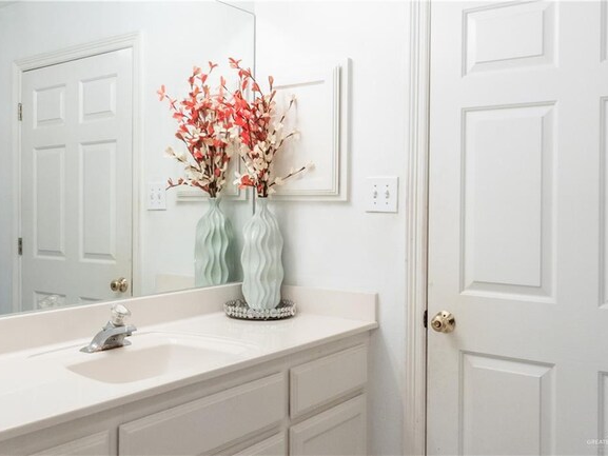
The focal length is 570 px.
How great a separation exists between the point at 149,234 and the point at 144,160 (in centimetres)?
23

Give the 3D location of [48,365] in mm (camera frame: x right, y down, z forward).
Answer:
(-580, 314, 1307)

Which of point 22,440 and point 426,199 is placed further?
point 426,199

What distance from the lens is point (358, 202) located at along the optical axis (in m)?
1.86

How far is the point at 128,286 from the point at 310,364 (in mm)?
584

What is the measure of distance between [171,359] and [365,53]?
1.12 metres

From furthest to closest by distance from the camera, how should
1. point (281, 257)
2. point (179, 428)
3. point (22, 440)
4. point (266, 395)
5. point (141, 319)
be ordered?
point (281, 257)
point (141, 319)
point (266, 395)
point (179, 428)
point (22, 440)

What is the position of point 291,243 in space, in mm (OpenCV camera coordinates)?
(-44, 56, 2014)

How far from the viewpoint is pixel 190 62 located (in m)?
1.90

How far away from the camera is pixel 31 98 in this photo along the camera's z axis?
1.45 meters

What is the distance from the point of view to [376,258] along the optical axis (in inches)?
71.7

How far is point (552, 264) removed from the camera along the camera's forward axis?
5.07 ft

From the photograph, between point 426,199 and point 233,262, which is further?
point 233,262

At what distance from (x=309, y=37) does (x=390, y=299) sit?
0.94 meters

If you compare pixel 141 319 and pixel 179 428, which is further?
pixel 141 319

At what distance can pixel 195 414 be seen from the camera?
1.24 metres

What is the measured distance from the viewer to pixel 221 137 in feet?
6.48

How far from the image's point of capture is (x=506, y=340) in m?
1.61

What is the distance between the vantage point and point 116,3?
1661mm

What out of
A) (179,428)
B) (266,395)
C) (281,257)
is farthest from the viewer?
(281,257)

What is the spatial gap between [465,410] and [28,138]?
1415 mm

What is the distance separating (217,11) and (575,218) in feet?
4.41

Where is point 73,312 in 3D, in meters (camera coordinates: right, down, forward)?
(-0.61, 0.22, 1.52)
